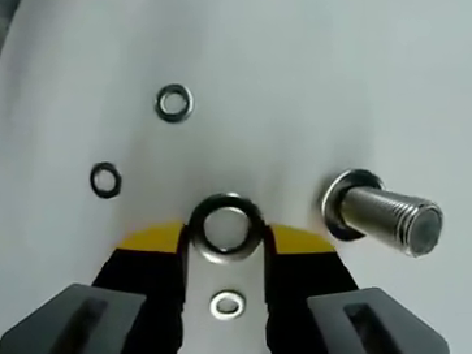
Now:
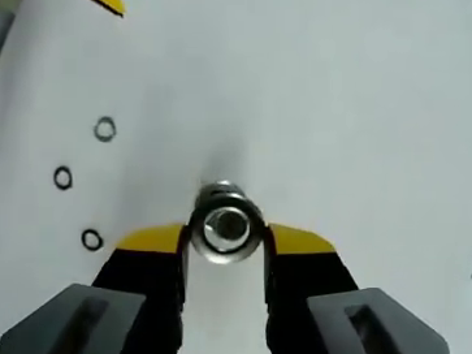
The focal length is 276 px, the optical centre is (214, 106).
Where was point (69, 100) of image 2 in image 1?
[111, 65]
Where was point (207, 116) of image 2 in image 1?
[318, 79]
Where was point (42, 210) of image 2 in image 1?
[71, 226]
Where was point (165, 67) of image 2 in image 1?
[254, 13]
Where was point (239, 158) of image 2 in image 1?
[362, 135]
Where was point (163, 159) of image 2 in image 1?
[261, 143]
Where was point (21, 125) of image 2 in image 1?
[39, 105]
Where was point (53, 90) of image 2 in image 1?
[88, 53]
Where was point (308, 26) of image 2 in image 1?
out of view
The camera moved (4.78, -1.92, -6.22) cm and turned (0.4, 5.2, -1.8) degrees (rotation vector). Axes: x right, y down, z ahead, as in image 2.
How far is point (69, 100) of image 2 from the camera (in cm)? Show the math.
Same point in image 1: (111, 65)
Lens distortion: too large to triangulate
Depth by eye: about 20.2 cm
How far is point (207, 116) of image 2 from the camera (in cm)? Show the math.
Same point in image 1: (318, 79)
Lens distortion: too large to triangulate
Depth by eye: about 20.6 cm
